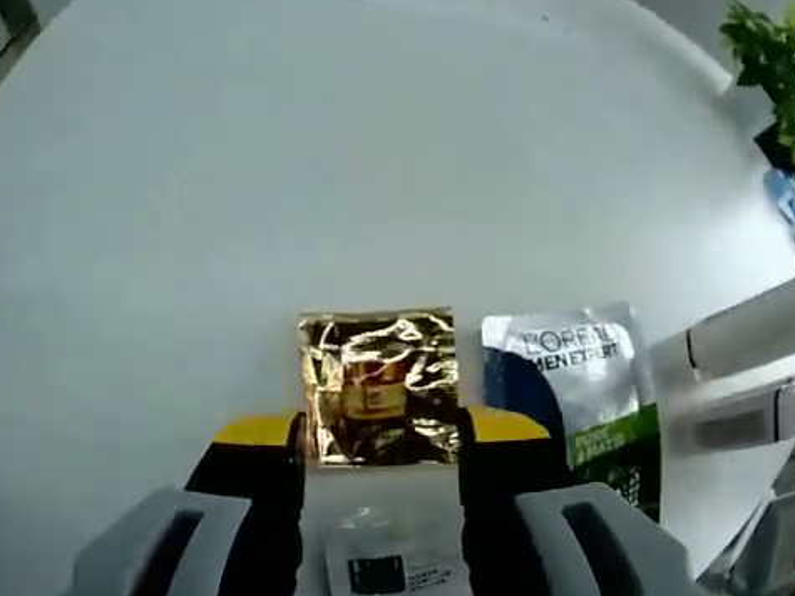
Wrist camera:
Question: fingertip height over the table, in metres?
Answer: I'd estimate 0.017 meters.

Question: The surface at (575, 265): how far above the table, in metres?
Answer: It's 0.000 meters up.

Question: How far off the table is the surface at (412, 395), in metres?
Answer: Its height is 0.018 meters.

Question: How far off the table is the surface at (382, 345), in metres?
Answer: Its height is 0.017 meters.

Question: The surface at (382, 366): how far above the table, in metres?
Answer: Its height is 0.017 meters.

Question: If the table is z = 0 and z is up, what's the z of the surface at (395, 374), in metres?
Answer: Its height is 0.018 meters.

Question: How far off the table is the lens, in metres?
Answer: It's 0.150 meters up.

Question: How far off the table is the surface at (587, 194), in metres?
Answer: Its height is 0.000 meters.

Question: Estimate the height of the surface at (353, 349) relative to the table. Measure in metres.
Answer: It's 0.016 meters up.

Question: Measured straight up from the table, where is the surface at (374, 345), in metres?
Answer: Its height is 0.017 meters.

